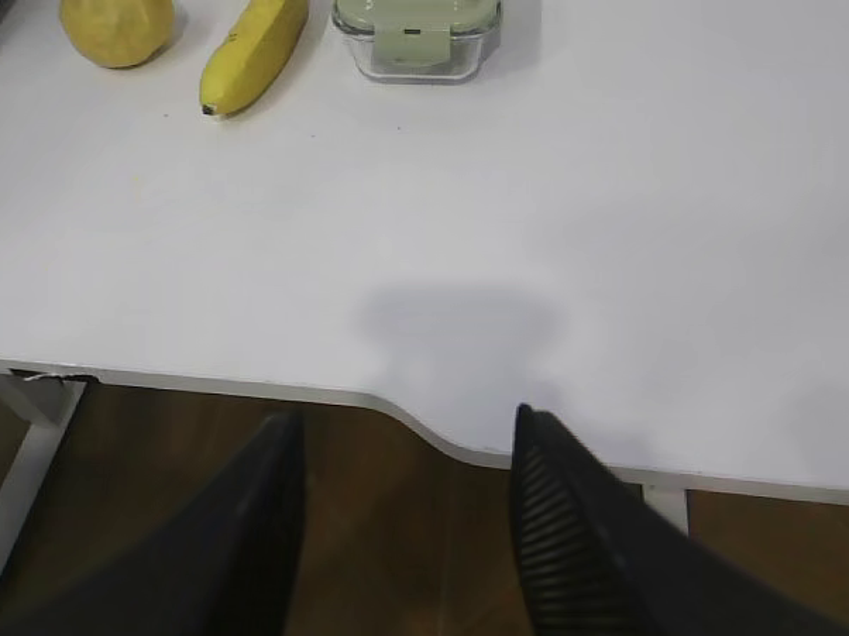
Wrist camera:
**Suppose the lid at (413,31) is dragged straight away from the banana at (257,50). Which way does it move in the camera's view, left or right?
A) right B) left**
A

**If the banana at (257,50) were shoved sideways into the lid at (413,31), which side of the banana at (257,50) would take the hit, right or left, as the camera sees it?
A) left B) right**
B

